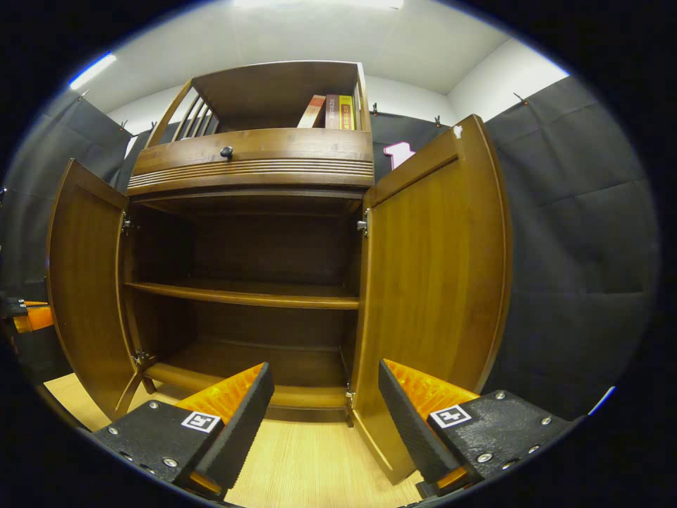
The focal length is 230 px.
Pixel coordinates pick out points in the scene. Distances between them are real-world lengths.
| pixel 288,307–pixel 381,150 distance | 105.6 centimetres. |
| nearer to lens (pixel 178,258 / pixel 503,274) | Pixel 503,274. |
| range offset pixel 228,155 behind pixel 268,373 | 25.9 centimetres. |
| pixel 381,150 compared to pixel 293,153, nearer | Pixel 293,153. |
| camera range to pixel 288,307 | 39.5 centimetres. |
